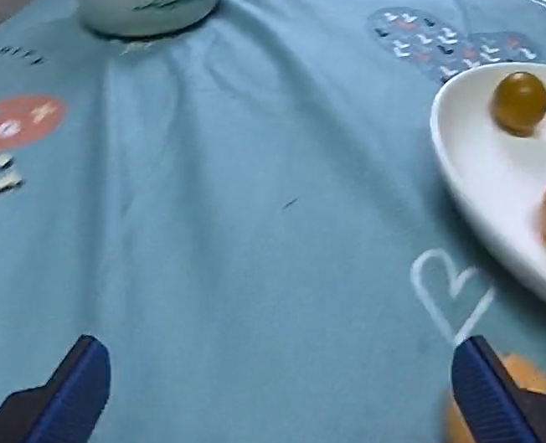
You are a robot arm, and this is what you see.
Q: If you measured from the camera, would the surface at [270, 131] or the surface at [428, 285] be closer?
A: surface at [428, 285]
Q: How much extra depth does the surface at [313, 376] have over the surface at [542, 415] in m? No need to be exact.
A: 0.12
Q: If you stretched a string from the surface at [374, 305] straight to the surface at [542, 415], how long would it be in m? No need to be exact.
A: 0.14
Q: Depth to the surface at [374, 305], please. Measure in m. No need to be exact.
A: 0.22
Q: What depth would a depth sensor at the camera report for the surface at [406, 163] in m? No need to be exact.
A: 0.29
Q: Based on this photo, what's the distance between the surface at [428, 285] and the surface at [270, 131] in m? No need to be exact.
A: 0.14
